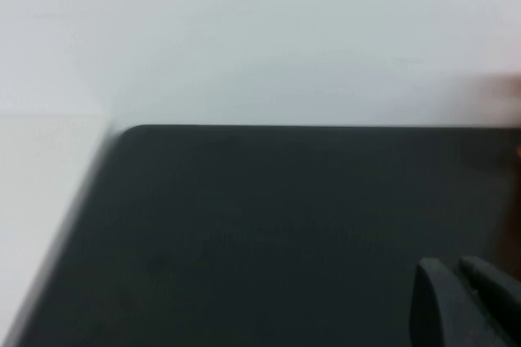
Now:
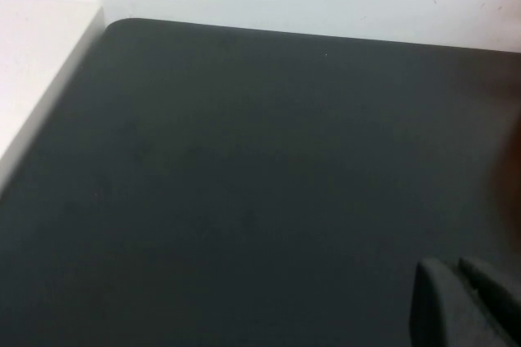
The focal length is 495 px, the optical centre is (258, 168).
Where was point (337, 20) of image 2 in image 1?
[332, 111]
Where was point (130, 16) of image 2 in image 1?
[138, 124]
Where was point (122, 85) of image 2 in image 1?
[135, 197]
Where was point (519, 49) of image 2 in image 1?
[510, 123]
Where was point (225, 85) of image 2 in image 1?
[232, 187]
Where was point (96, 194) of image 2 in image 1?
[118, 316]
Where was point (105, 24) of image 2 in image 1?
[115, 134]
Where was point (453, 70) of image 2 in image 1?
[447, 151]
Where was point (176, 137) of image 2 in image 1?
[189, 247]
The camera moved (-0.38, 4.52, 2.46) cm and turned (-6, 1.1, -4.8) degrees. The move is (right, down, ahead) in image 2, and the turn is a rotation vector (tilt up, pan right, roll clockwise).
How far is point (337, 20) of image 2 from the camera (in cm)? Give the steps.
In image 1: (332, 111)
Lens distortion: small
With the camera's turn undone = (332, 111) rotated by (6, -1.1, 4.8) degrees = (330, 64)
Parallax in y = 64 - 20 = 44 px
Pixels from centre = 64 - 168 = -104 px
Depth = (focal length * move down - pixels from centre * move ahead) / parallax = (495 * 4.52 - (-104) * 2.46) / 44 = (2237.4 - (-255.84)) / 44 = 2493.24 / 44 = 56.7 cm
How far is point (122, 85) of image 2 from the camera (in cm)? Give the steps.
In image 1: (135, 197)
Lens distortion: small
With the camera's turn undone = (135, 197) rotated by (6, -1.1, 4.8) degrees = (125, 134)
Parallax in y = 134 - 85 = 49 px
Pixels from centre = 134 - 168 = -34 px
Depth = (focal length * move down - pixels from centre * move ahead) / parallax = (495 * 4.52 - (-34) * 2.46) / 49 = (2237.4 - (-83.64)) / 49 = 2321.04 / 49 = 47.4 cm
